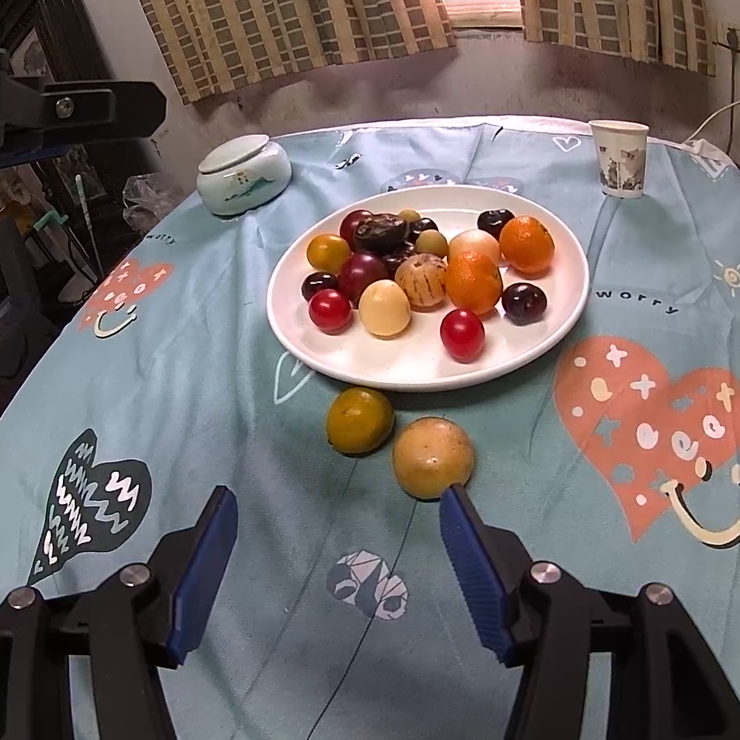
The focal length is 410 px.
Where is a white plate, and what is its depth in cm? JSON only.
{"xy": [411, 360], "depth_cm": 27.9}
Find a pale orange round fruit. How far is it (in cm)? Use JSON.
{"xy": [474, 282], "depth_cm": 26.4}
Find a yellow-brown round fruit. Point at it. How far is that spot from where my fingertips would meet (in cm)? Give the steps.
Where the fingertips would meet: pixel (344, 502), depth: about 12.9 cm
Yellow-brown round fruit: pixel (434, 454), depth: about 21.0 cm
Ahead = object depth - fingertip depth = 21.0 - 12.9 = 8.1 cm
Right of the fingertips: about 4.7 cm
Down from the fingertips: about -0.2 cm
Straight-line distance = sqrt(ahead^2 + right^2 + down^2) = sqrt(8.1^2 + 4.7^2 + (-0.2)^2) = 9.4 cm
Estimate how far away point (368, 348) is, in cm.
29.8
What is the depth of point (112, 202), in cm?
137.0
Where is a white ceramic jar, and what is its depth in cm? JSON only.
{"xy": [247, 170], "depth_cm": 47.5}
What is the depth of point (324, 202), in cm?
47.0
